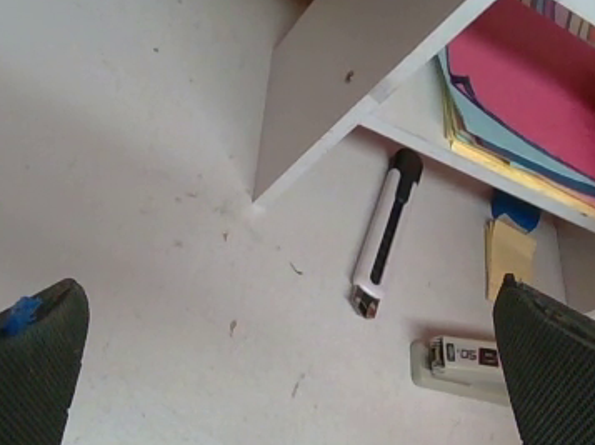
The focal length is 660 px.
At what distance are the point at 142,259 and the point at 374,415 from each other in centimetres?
18.5

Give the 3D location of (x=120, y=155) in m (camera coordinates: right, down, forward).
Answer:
(-0.114, -0.043, 0.423)

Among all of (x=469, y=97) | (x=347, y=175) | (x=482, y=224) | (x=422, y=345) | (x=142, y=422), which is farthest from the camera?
(x=482, y=224)

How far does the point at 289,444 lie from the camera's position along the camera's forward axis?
15.69 inches

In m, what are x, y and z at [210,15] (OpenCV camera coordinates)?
(-0.069, -0.165, 0.519)

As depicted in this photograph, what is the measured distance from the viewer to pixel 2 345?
0.107 meters

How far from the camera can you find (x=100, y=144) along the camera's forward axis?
1.373ft

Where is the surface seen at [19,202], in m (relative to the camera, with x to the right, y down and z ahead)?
(-0.160, -0.012, 0.376)

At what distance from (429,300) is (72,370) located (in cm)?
40.0

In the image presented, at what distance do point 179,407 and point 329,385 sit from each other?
105 millimetres

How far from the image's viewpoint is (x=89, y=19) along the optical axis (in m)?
0.455

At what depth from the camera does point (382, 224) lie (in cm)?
50.3

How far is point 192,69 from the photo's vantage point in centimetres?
48.5

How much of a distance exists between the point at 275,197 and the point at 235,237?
40 millimetres

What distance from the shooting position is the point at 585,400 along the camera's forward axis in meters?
0.102

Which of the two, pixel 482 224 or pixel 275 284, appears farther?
pixel 482 224

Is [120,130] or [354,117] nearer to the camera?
[354,117]

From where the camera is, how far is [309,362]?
1.413ft

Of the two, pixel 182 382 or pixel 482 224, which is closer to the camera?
pixel 182 382

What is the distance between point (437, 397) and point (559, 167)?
18.3 centimetres

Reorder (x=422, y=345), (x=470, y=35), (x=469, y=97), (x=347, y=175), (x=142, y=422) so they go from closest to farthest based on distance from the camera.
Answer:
(x=142, y=422), (x=469, y=97), (x=470, y=35), (x=422, y=345), (x=347, y=175)

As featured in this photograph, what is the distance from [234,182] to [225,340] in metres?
0.115

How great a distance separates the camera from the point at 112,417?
1.158 ft
